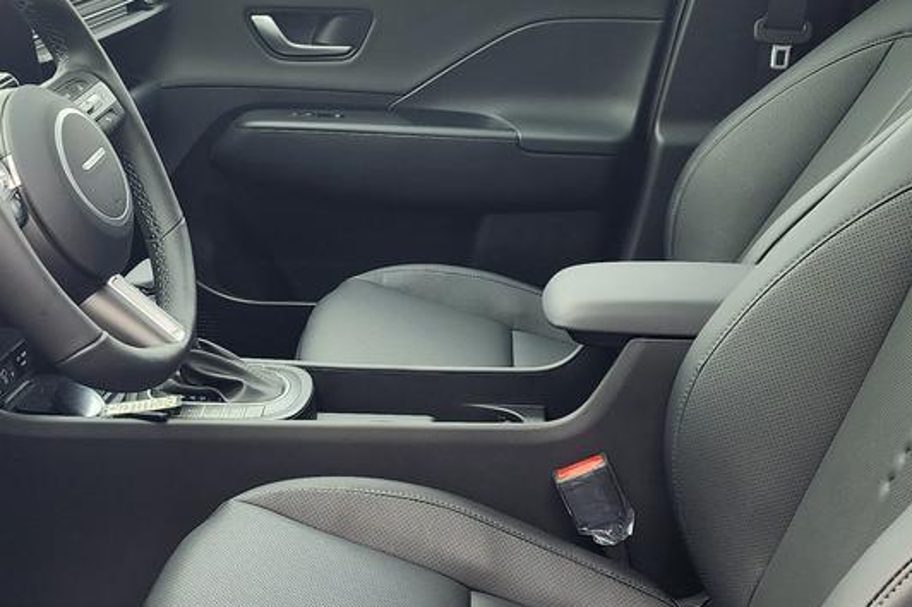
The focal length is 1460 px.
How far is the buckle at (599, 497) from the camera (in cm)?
129.4
